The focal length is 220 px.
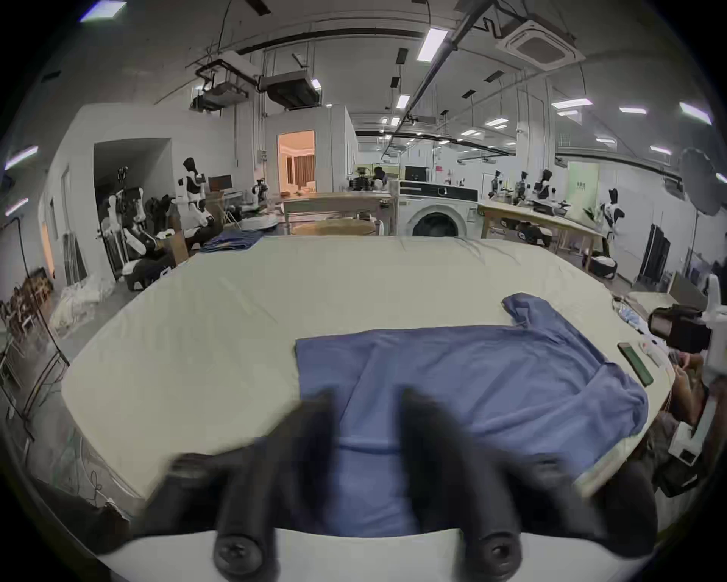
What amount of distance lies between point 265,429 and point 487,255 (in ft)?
3.087

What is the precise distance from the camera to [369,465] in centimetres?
18.5

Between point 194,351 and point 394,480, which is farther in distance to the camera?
point 194,351

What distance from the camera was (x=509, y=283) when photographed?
0.589 meters

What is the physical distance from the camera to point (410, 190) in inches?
50.96

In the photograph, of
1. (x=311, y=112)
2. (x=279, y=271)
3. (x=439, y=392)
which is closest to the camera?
(x=439, y=392)

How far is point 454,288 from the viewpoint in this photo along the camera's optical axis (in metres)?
0.556

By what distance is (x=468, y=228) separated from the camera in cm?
141.1

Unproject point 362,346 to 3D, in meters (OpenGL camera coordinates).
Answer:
(-0.002, -0.093, -0.355)

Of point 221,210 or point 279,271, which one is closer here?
point 279,271

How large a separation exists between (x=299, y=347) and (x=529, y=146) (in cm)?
747.6

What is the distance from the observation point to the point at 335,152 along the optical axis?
5218 millimetres

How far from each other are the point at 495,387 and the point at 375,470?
8.40 inches

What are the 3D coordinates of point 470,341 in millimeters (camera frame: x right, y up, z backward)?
(196, -92, -361)

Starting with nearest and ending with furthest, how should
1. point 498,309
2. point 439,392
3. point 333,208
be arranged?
point 439,392
point 498,309
point 333,208

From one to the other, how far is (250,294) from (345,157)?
6256 millimetres

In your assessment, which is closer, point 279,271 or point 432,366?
point 432,366

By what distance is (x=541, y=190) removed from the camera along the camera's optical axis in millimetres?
2922

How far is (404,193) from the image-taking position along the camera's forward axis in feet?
4.289

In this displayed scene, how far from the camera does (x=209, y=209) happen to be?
3.401 metres

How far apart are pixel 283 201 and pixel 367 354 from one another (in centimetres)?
140.8

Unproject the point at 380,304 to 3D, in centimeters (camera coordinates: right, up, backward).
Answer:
(3.7, -2.8, -48.7)

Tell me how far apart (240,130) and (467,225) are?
6.185 m
